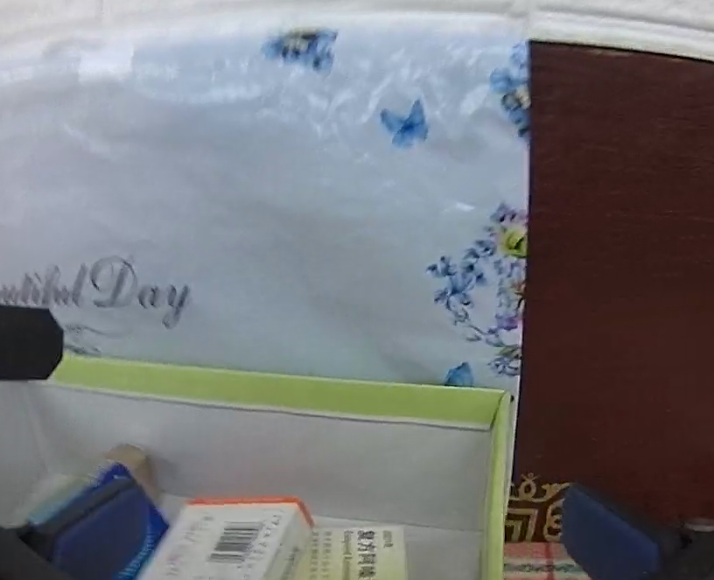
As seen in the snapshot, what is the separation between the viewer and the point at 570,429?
0.969 ft

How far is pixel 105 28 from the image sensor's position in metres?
0.291

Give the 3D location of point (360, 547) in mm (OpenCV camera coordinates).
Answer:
(2, 118, 284)

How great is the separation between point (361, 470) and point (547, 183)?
161 mm

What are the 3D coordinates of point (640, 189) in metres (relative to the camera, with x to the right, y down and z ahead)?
(0.118, -0.043, 0.252)

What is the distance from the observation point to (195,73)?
0.269 m

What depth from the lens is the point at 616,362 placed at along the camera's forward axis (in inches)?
10.98

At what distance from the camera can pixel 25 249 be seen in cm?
31.5

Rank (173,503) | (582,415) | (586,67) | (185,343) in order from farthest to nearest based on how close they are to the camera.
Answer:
(173,503) → (185,343) → (582,415) → (586,67)

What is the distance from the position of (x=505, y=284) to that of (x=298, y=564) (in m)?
0.155

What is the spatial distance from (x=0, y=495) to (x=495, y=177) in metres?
0.314

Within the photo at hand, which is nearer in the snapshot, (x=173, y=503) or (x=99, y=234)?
(x=99, y=234)

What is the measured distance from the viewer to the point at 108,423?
0.337 metres

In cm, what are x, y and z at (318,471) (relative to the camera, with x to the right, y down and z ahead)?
(-1.9, 9.0, 31.5)

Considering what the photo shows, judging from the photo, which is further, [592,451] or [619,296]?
[592,451]

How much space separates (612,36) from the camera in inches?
9.96

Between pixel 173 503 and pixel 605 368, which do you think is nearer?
pixel 605 368

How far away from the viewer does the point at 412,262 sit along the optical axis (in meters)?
0.279

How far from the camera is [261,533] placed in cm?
26.9

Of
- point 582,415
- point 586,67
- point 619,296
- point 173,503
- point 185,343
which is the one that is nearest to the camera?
point 586,67

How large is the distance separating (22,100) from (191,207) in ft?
0.358

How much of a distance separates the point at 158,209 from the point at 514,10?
0.604 feet

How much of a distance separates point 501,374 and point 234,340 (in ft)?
0.418
